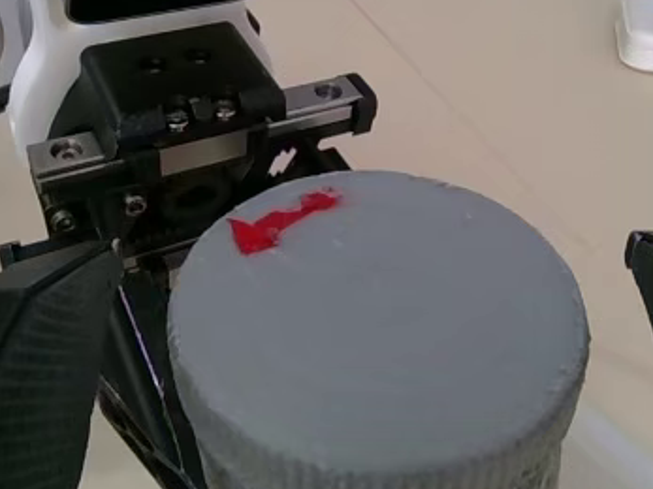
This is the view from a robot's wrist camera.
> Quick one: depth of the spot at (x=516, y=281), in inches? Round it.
About 4 inches.
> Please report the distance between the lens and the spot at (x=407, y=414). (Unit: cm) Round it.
7 centimeters, roughly.
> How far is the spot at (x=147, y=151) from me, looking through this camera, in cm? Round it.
The spot at (x=147, y=151) sits about 15 centimeters away.
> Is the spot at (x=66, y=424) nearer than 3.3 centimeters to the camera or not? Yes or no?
No.
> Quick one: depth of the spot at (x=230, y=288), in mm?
Its depth is about 87 millimeters.
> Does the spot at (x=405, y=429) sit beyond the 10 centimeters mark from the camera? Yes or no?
No.
